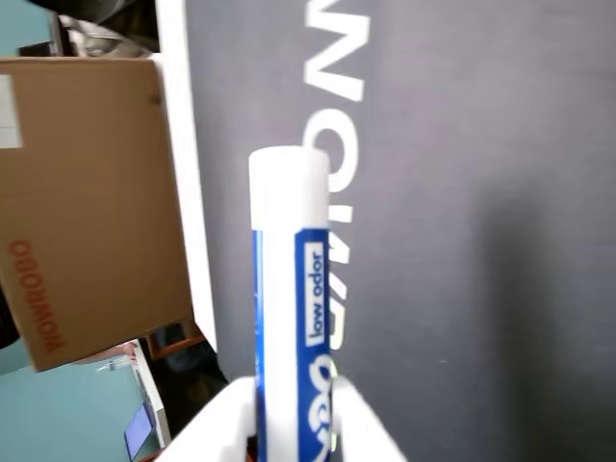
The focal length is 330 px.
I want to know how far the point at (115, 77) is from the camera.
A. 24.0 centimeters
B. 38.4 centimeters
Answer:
B.
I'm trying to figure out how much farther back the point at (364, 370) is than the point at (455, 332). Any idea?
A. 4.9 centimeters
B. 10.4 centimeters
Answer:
A.
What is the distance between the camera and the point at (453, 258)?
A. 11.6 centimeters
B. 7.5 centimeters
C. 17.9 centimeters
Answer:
A.
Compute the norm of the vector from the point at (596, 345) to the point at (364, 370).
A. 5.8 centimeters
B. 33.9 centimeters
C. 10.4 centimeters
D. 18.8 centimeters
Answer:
C.
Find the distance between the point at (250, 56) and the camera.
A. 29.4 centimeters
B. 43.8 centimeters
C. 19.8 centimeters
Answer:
C.
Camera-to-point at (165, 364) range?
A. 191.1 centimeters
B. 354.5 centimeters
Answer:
A.
